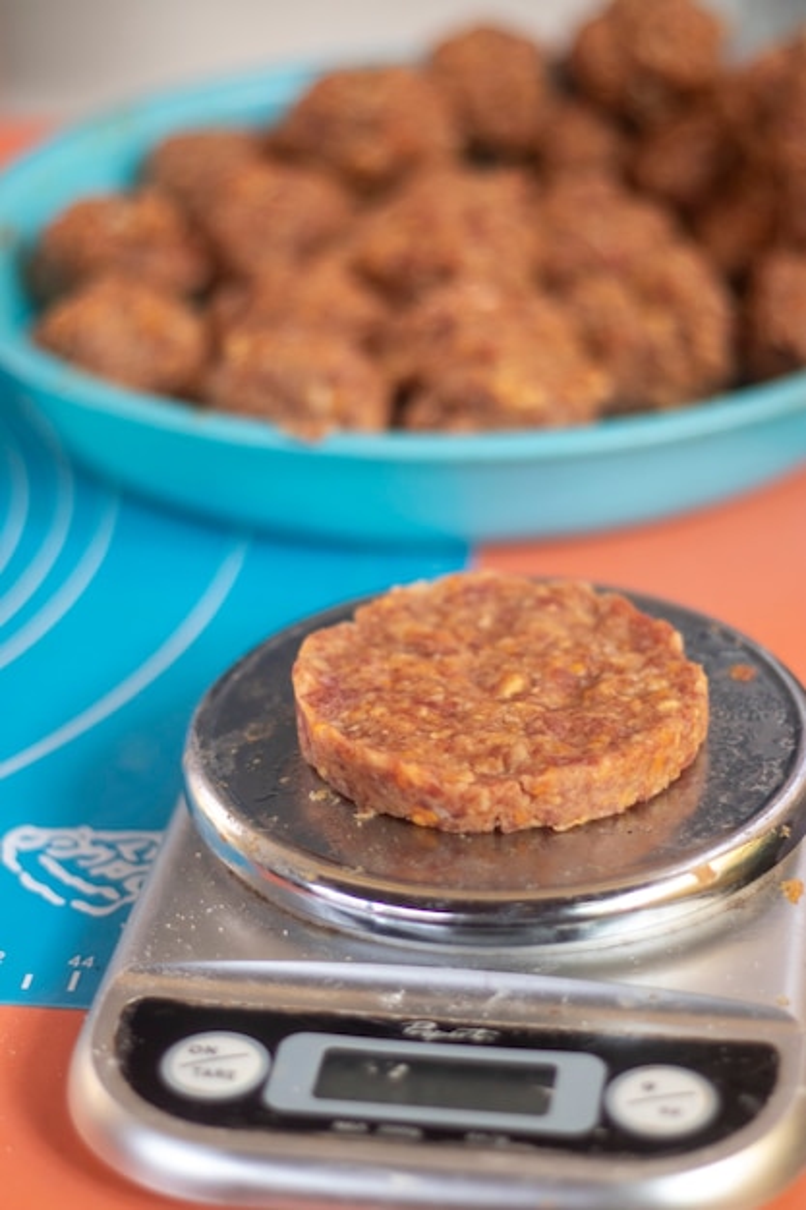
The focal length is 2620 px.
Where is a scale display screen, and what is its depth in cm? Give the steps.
Pixel: (435, 1083)
Edges: (273, 1071), (598, 1094)
Apparent size = √((598 − 273)² + (1094 − 1071)²) = 326 px
True size ≈ 5.6 cm
Depth = focal length × true size / apparent size = 2620 × 5.6 / 326 = 45.0 cm
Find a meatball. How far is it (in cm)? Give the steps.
Pixel: (493, 362)
Edges: (395, 348), (607, 377)
Apparent size = √((607 − 395)² + (377 − 348)²) = 214 px
True size ≈ 5.7 cm
Depth = focal length × true size / apparent size = 2620 × 5.7 / 214 = 69.8 cm
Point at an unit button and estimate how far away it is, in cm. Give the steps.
Pixel: (662, 1100)
Edges: (605, 1100), (718, 1102)
Apparent size = √((718 − 605)² + (1102 − 1100)²) = 113 px
True size ≈ 1.9 cm
Depth = focal length × true size / apparent size = 2620 × 1.9 / 113 = 44.1 cm
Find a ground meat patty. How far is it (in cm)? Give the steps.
Pixel: (497, 704)
Edges: (296, 700), (706, 704)
Apparent size = √((706 − 296)² + (704 − 700)²) = 410 px
True size ≈ 8.0 cm
Depth = focal length × true size / apparent size = 2620 × 8.0 / 410 = 51.1 cm
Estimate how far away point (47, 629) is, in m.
0.66
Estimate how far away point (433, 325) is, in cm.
71.2
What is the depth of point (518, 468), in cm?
66.1
